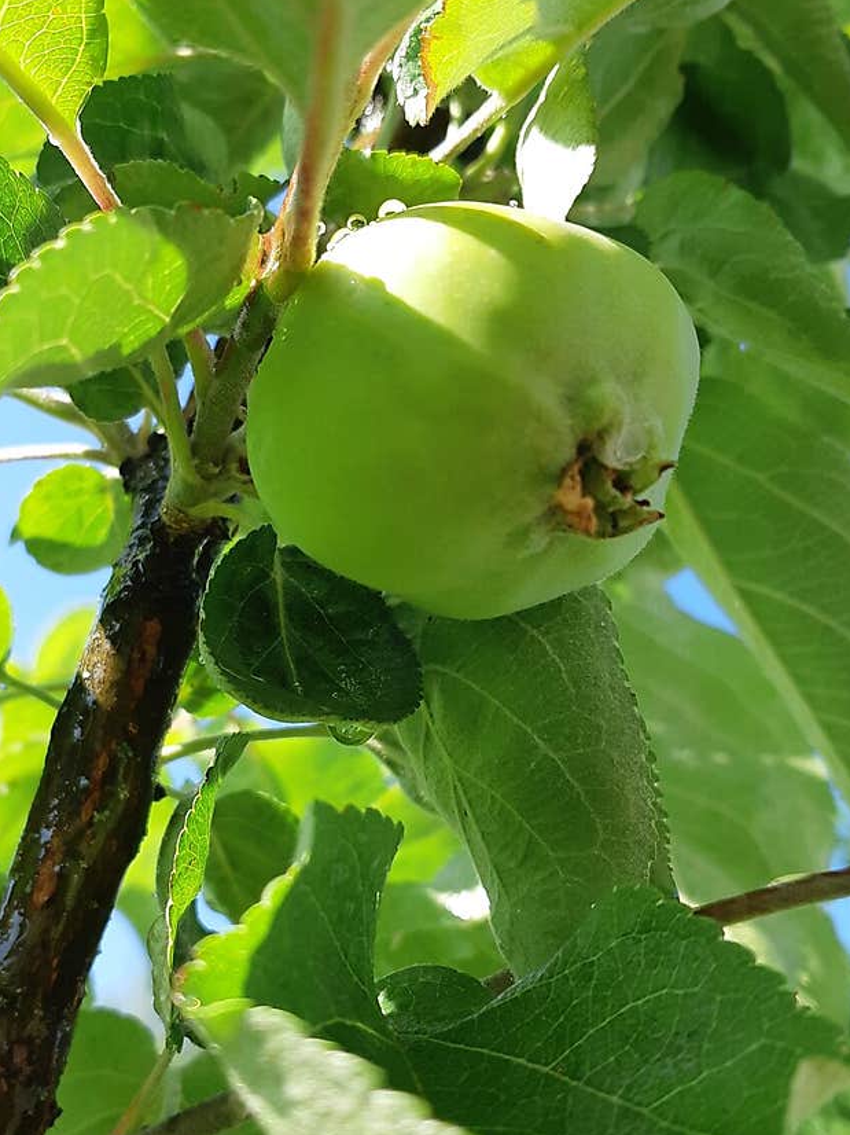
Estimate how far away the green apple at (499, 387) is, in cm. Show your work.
Edges: (248, 410), (694, 410)
Physical size ~ 4.6 cm
Apparent size = 694 - 248 = 446 px
Focal length ~ 1280 px
Distance from the camera = focal length * physical size / apparent size = 1280 * 4.6 / 446 = 13.2 cm
